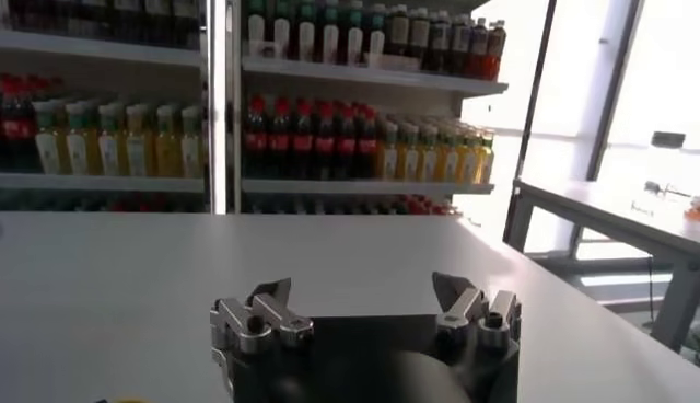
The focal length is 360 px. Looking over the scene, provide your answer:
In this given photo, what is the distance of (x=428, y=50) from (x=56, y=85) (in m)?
1.187

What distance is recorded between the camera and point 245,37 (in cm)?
105.6

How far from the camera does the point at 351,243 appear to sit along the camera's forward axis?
1.742ft

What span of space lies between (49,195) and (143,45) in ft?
2.177

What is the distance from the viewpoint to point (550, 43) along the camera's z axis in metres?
1.892

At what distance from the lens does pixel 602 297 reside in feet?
6.756

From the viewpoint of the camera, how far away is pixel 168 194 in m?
1.262

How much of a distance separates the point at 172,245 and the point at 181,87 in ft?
3.458

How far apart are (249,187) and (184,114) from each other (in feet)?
0.923

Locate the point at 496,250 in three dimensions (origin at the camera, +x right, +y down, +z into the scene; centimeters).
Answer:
(22.0, 7.3, 55.3)

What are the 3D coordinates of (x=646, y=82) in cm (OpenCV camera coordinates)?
(176.7, -72.5, 214.2)

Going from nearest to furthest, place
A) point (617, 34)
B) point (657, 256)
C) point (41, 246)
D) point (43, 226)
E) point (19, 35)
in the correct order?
point (41, 246), point (43, 226), point (657, 256), point (19, 35), point (617, 34)

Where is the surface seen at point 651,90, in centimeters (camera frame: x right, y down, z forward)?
(181.4, -68.7, 216.6)

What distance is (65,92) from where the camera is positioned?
114.0cm

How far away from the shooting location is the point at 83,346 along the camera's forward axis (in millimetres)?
282

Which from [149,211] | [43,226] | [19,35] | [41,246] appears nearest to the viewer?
[41,246]

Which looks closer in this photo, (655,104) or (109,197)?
(109,197)

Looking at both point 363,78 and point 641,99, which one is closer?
point 363,78

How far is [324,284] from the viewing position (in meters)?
0.410

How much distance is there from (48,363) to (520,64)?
2.026 m

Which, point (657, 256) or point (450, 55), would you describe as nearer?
point (657, 256)

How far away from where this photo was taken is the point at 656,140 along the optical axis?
860 mm

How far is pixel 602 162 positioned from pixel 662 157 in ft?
4.831
